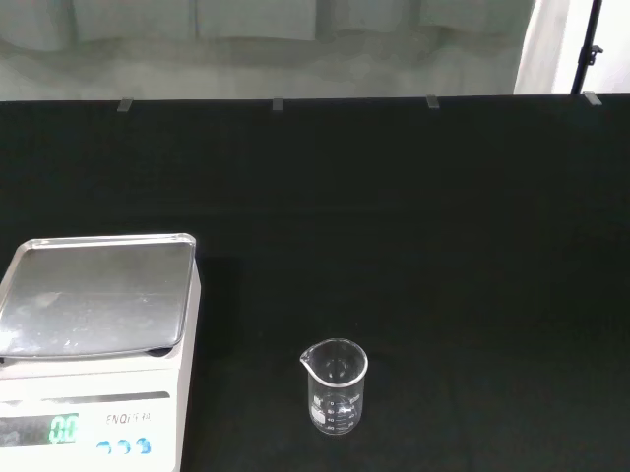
In this image, which is closer: the surface at [103, 43] or the surface at [182, 138]? Use a full sentence. Of the two, the surface at [103, 43] and the surface at [182, 138], the one nearest the camera is the surface at [182, 138].
Estimate how far from the lens the surface at [501, 387] is. [cm] Use a full sentence. The camera is separated from the surface at [501, 387] by 59.1 cm.
Which of the surface at [409, 386] and the surface at [430, 126] is the camera farther from? Use a full sentence. Out of the surface at [409, 386] and the surface at [430, 126], the one further from the camera is the surface at [430, 126].
